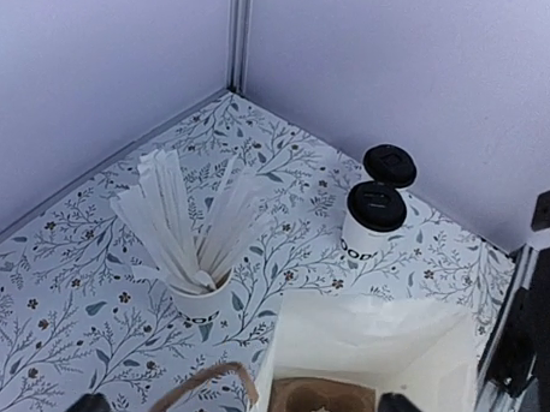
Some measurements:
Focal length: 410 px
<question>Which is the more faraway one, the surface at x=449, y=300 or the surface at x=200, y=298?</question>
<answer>the surface at x=449, y=300</answer>
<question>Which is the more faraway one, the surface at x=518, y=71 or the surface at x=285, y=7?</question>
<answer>the surface at x=285, y=7</answer>
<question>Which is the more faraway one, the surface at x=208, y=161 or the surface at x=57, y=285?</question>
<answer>the surface at x=208, y=161</answer>
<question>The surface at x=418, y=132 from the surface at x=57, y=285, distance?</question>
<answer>26.7 inches</answer>
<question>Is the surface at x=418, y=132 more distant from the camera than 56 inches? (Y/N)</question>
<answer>N</answer>
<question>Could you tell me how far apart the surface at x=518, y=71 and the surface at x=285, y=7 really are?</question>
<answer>17.8 inches</answer>
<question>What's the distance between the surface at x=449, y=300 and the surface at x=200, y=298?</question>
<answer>15.9 inches</answer>
